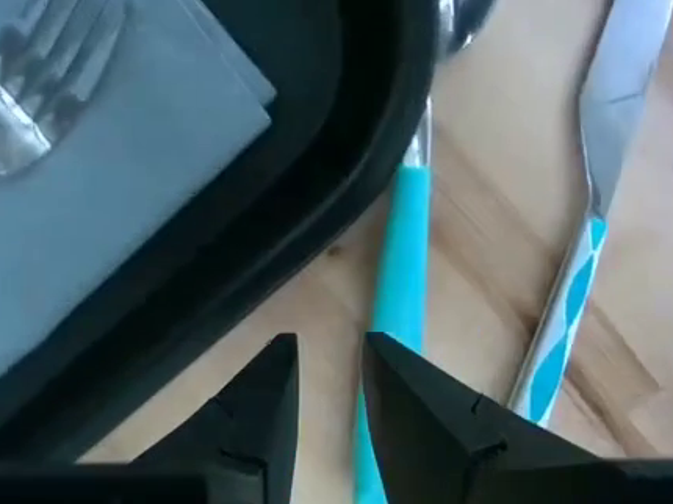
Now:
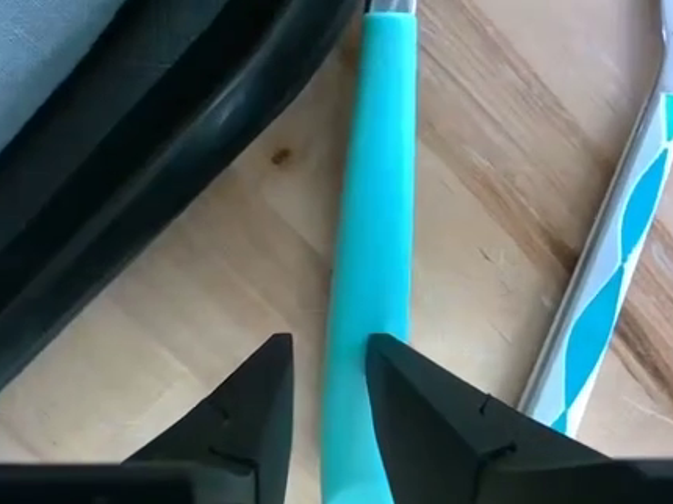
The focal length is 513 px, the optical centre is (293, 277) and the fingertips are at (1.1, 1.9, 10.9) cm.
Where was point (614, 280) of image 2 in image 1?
[563, 339]
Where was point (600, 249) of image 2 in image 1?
[552, 318]
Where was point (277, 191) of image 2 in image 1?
[330, 275]
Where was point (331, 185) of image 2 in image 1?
[368, 271]
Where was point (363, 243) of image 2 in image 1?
[391, 311]
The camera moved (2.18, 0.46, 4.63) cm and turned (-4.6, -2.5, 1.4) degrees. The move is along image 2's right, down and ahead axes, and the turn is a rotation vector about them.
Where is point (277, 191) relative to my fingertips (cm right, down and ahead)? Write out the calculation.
In image 1: (330, 275)
Lens distortion: small
Without the rotation = (330, 275) rotated by (4.6, 2.5, -1.4) degrees = (352, 232)
Shift in x = 352 − 277 = 75 px
Pixels from centre = 352 − 293 = 59 px
Depth = (focal length × move right − pixels from centre × move ahead) / shift = (513 × 2.18 − 59 × 4.63) / 75 = (1118.34 − 273.17) / 75 = 845.17 / 75 = 11.3 cm
Right of the camera = (x − centre x) × depth / focal length = (277 − 293) × 11.3 / 513 = -0.4 cm
Down from the camera = (y − centre y) × depth / focal length = (191 − 277) × 11.3 / 513 = -1.9 cm
Offset = (right, down, depth) − fingertips = (-0.4, -1.9, 11.3) − (1.1, 1.9, 10.9) = (-1.5, -3.8, 0.4) cm
Is that point where the fingertips would close? no
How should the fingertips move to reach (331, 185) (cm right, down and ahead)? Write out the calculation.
In image 1: (368, 271)
Lens distortion: small
Without the rotation = (368, 271) rotated by (4.6, 2.5, -1.4) degrees = (391, 227)
Shift in x = 391 − 331 = 60 px
Pixels from centre = 391 − 293 = 98 px
Depth = (focal length × move right − pixels from centre × move ahead) / shift = (513 × 2.18 − 98 × 4.63) / 60 = (1118.34 − 453.74) / 60 = 664.6 / 60 = 11.1 cm
Right of the camera = (x − centre x) × depth / focal length = (331 − 293) × 11.1 / 513 = 0.8 cm
Down from the camera = (y − centre y) × depth / focal length = (185 − 277) × 11.1 / 513 = -2.0 cm
Offset = (right, down, depth) − fingertips = (0.8, -2.0, 11.1) − (1.1, 1.9, 10.9) = (-0.3, -3.9, 0.2) cm
Is that point where the fingertips would close? no
